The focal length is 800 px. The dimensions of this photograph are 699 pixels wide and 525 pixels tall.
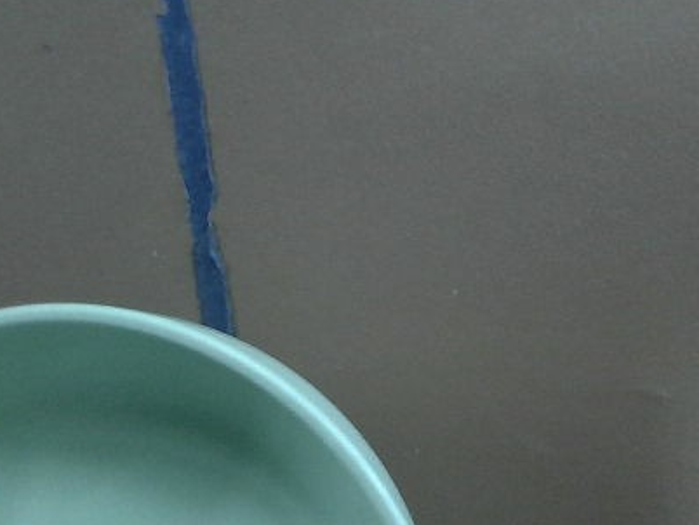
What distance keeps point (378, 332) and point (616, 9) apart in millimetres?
100

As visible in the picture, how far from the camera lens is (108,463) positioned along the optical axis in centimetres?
19.4

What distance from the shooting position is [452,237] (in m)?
0.204

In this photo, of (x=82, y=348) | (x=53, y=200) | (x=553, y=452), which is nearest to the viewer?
(x=82, y=348)

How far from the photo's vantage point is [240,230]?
21.4 cm

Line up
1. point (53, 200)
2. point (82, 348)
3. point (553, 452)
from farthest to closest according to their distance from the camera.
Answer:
point (53, 200)
point (553, 452)
point (82, 348)

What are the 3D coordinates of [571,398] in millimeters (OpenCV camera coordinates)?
(55, 34, 200)

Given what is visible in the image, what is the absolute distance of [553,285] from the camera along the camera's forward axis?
0.654ft

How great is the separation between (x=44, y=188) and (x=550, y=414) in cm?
14.9

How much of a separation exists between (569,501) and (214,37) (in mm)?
150

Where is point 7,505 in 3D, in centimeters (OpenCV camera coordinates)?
(-8.1, 5.7, 19.5)

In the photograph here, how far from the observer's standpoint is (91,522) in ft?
0.646

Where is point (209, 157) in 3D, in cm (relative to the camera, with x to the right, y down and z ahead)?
(-3.7, -2.8, 21.5)

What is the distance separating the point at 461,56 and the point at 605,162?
4.5 centimetres

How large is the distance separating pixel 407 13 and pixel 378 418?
10.4 cm

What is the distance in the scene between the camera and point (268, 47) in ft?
0.691

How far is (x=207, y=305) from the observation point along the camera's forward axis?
21.7 cm

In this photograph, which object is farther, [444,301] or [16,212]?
[16,212]

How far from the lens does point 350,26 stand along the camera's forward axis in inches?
8.11

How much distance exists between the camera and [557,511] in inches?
7.94

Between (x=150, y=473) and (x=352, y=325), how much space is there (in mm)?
60

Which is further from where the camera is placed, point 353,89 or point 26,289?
point 26,289
